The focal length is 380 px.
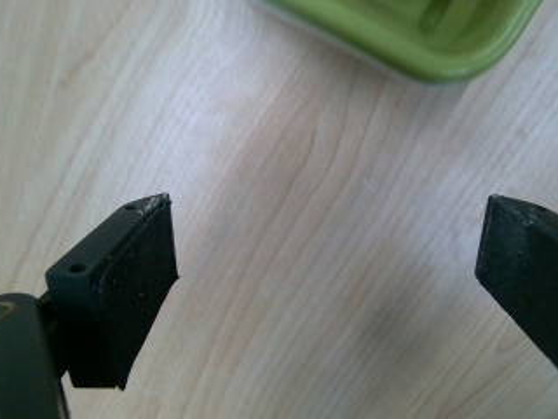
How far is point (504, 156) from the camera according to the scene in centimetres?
15.0

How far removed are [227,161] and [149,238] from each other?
7.7 cm

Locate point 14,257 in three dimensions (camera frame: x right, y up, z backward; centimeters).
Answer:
(-12.5, -2.3, -18.0)

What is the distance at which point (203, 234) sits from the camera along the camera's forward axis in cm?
16.9

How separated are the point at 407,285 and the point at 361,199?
1.83 inches

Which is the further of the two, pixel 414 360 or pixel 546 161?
pixel 414 360

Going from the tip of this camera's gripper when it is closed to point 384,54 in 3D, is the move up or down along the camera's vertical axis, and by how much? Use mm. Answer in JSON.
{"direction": "up", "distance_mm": 52}

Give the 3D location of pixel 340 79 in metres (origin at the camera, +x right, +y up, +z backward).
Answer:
(0.024, 0.050, -0.144)

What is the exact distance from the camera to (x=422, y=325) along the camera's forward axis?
0.18m

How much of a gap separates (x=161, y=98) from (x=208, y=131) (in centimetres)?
2.2

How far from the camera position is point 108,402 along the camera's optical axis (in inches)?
8.08

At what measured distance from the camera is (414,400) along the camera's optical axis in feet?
0.63

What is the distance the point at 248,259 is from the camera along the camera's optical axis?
0.17 m

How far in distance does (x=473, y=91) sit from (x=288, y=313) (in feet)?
0.40

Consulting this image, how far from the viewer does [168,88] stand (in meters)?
0.15

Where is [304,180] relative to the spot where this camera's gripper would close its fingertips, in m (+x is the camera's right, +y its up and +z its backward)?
(-0.002, 0.020, -0.044)

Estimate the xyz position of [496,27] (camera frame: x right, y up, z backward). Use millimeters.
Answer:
(62, 52, -105)

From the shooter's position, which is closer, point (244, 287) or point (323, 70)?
point (323, 70)

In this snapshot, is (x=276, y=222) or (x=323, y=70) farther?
(x=276, y=222)

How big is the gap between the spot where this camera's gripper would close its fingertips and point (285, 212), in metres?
0.05

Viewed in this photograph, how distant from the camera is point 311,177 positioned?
157mm

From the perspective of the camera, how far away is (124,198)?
6.55 inches

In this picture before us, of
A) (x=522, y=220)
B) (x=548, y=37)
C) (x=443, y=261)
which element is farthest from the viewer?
(x=443, y=261)

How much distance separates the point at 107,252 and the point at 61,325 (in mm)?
14

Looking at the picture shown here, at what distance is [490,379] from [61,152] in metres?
0.23

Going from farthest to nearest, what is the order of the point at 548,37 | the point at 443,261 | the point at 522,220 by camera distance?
the point at 443,261 → the point at 548,37 → the point at 522,220

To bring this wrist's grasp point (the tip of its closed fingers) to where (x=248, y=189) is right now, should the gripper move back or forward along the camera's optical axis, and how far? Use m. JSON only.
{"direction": "forward", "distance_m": 0.047}
